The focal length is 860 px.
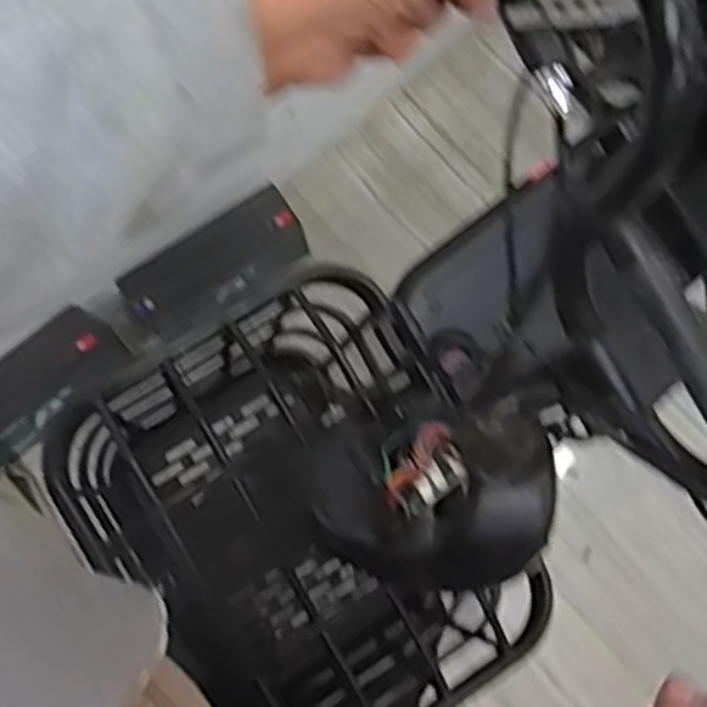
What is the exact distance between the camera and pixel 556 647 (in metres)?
1.298

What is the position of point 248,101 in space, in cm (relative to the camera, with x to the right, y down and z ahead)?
(-3.5, -8.6, 29.2)

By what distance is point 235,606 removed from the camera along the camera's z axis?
30.28 inches

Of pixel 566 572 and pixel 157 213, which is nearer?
pixel 157 213

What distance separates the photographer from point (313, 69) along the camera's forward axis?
314 millimetres

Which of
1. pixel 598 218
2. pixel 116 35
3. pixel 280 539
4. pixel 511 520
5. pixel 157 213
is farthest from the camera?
pixel 157 213

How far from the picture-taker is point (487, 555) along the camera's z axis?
49.6 centimetres

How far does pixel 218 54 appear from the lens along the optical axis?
27.4 cm

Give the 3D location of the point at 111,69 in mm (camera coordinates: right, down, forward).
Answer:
(-73, -86, 261)

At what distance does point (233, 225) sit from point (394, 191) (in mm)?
327

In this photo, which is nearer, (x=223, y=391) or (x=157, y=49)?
(x=157, y=49)

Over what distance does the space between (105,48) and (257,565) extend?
579 mm

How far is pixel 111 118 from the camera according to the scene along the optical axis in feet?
0.872

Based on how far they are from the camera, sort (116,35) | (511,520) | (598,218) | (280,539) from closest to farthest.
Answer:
(116,35)
(598,218)
(511,520)
(280,539)

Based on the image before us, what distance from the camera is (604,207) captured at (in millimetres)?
407

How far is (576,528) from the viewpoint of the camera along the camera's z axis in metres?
1.313

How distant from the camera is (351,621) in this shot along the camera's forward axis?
797 mm

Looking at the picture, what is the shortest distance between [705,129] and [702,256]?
178 mm

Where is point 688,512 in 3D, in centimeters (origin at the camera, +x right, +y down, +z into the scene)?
(49.0, 23.2, 125.1)

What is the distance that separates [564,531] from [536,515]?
88.3cm

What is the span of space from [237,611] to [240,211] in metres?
0.600

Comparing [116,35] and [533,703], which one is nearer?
[116,35]

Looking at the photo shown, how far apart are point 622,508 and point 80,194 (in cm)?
116.4
